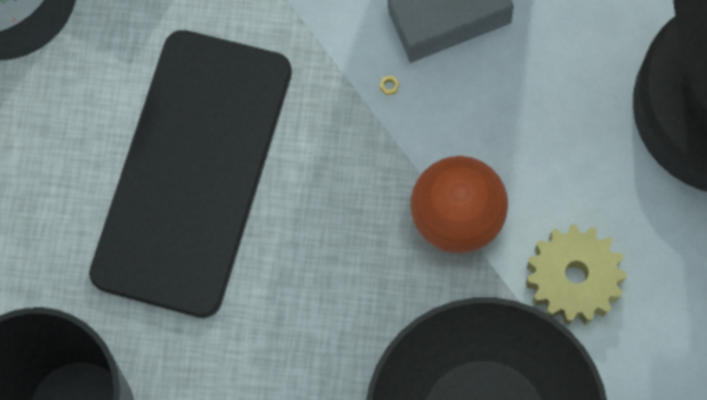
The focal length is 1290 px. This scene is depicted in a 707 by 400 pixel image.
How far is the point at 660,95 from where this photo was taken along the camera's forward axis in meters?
0.690

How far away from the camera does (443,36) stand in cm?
72.2

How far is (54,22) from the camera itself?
749 millimetres

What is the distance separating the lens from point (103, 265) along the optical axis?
28.12 inches

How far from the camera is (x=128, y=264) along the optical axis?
2.341 feet

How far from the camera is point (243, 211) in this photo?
0.717 metres

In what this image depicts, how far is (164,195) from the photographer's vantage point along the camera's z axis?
722mm

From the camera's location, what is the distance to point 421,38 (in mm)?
716

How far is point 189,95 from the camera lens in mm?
736
